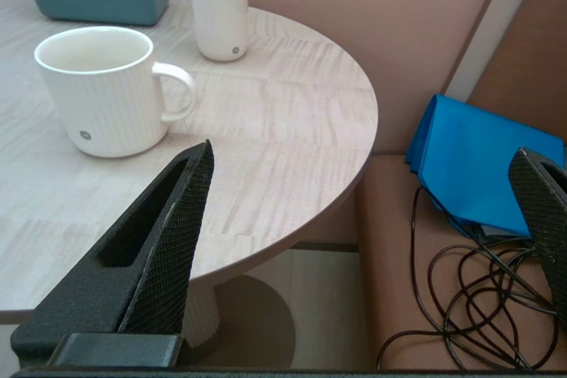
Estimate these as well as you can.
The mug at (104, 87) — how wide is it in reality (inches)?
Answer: 3.8 inches wide.
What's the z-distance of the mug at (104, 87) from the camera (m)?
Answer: 0.304 meters or so.
